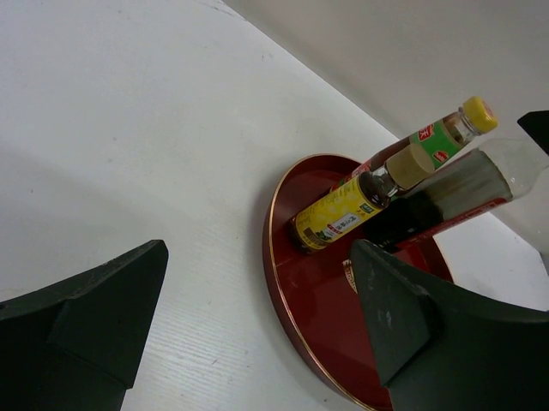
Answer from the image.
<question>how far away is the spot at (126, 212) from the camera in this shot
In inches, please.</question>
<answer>The estimated depth of the spot at (126, 212) from the camera is 10.5 inches.</answer>
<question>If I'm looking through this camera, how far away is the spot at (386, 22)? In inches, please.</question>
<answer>The depth at the spot at (386, 22) is 20.4 inches.</answer>
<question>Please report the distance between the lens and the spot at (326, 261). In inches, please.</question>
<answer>Measured from the camera, the spot at (326, 261) is 14.3 inches away.</answer>
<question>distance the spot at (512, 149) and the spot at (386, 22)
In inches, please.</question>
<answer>The spot at (386, 22) lies at a distance from the spot at (512, 149) of about 12.0 inches.</answer>
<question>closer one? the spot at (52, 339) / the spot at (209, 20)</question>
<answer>Comparing the spot at (52, 339) with the spot at (209, 20), the nearer to the camera is the spot at (52, 339).</answer>
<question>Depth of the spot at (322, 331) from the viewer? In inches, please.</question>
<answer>The spot at (322, 331) lies at roughly 12.4 inches from the camera.</answer>
